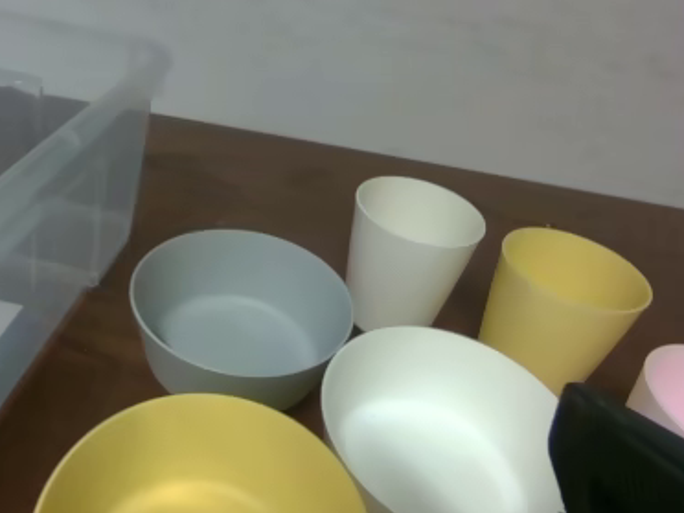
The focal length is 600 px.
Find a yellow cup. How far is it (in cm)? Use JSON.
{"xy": [563, 319], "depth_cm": 29.5}
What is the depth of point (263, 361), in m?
0.34
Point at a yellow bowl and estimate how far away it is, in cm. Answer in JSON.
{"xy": [199, 469], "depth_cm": 26.2}
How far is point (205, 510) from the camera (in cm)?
25.9
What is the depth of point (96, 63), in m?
0.39
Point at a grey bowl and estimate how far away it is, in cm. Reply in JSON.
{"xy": [239, 300], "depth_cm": 38.0}
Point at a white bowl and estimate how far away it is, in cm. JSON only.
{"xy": [436, 407], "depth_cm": 31.9}
